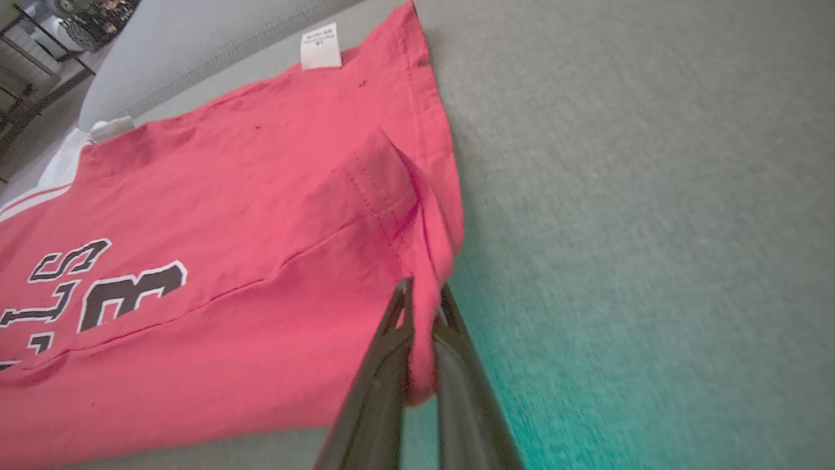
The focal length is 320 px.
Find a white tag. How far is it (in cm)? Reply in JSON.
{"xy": [320, 41], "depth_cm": 21.8}
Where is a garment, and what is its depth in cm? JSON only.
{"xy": [204, 269], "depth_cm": 15.8}
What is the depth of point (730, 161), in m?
0.119
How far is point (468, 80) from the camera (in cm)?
17.6
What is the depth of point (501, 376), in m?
0.110
